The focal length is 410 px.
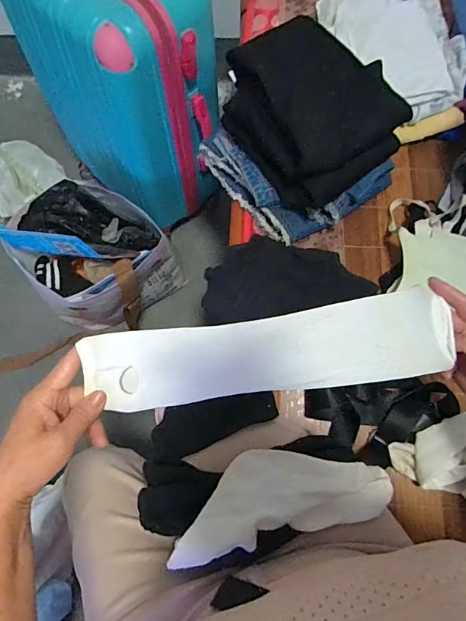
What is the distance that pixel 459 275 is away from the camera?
2.044 ft

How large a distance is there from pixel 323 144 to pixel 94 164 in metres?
0.740

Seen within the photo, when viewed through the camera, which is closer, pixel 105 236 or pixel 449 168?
pixel 449 168

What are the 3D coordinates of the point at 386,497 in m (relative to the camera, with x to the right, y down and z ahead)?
(0.181, 0.220, 0.482)

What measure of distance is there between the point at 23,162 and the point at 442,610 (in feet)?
4.625

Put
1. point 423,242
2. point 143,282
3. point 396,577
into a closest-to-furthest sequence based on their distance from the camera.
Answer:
point 396,577 → point 423,242 → point 143,282

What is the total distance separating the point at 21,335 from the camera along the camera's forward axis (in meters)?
1.199

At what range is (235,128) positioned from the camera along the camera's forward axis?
26.73 inches

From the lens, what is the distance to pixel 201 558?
0.444 metres

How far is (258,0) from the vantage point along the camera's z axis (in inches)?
34.12

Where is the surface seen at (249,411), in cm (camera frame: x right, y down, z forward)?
(2.3, 13.8, 56.2)

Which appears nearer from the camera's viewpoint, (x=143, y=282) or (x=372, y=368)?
(x=372, y=368)

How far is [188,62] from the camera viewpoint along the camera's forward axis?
73.7 centimetres

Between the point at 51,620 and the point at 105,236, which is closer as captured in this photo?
the point at 51,620

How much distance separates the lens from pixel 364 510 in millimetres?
461

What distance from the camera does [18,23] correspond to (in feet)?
2.649

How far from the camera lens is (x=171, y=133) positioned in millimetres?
859

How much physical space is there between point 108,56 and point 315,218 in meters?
0.431

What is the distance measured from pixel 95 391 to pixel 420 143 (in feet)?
2.271

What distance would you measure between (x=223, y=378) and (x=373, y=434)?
32.1 cm

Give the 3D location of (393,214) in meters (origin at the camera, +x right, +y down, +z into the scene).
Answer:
(0.275, -0.165, 0.704)

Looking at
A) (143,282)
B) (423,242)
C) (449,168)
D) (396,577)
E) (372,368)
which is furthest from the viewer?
(143,282)

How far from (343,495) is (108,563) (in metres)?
0.301
